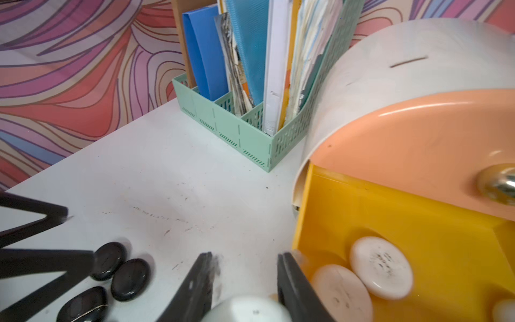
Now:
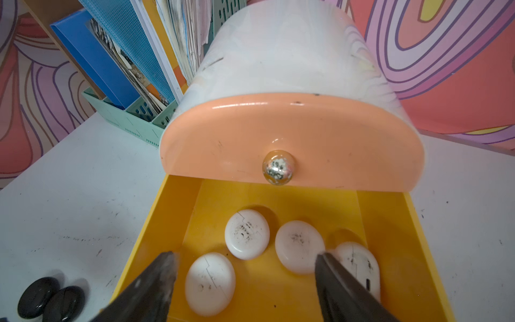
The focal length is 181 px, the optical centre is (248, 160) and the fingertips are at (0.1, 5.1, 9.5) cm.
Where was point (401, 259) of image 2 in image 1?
out of view
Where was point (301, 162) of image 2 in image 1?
out of view
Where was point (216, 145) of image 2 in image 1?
[428, 143]
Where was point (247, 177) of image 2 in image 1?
[428, 189]
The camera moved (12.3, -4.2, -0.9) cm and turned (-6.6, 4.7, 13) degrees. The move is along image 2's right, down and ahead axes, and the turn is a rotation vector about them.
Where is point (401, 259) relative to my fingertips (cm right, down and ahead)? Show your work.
Same point in image 1: out of view, so can't triangulate
Depth ≈ 14.5 cm
Right of the camera ≈ 12.3 cm
Down from the camera ≈ 7.4 cm
From the fingertips = (right, down, depth) − fingertips = (12.3, 7.4, 14.5) − (0.1, 5.1, 9.5) = (12.2, 2.3, 5.0) cm
Would the fingertips close on that exact spot? no
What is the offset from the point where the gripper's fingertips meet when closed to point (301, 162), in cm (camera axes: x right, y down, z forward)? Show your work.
Same point in image 1: out of view, so can't triangulate
Depth ≈ 13.1 cm
Right of the camera = (x − centre x) × depth ÷ focal length = (301 − 248) × 13.1 ÷ 181 = 3.8 cm
Down from the camera = (y − centre y) × depth ÷ focal length = (162 − 160) × 13.1 ÷ 181 = 0.1 cm
From the fingertips = (right, down, depth) − fingertips = (3.8, 0.1, 13.1) − (0.1, 5.1, 9.5) = (3.7, -5.0, 3.6) cm
Would the fingertips close on that exact spot? no
